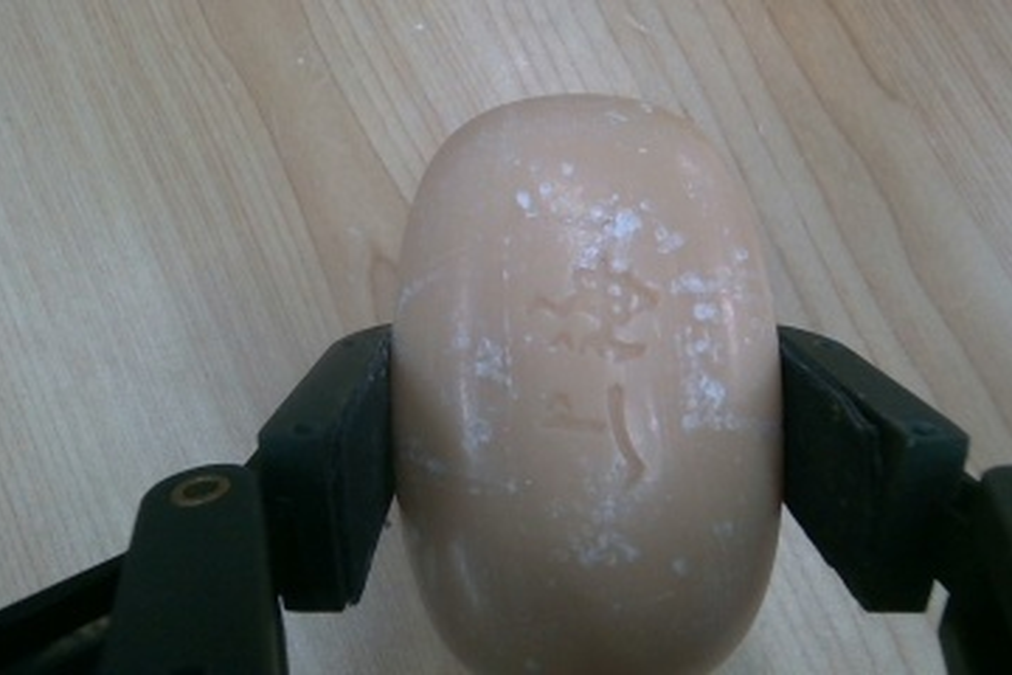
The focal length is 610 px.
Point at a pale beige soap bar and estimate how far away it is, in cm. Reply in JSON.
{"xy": [588, 437], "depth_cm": 7.5}
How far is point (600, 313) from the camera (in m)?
0.08
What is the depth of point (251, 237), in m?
0.14
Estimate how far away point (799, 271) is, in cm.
14.0
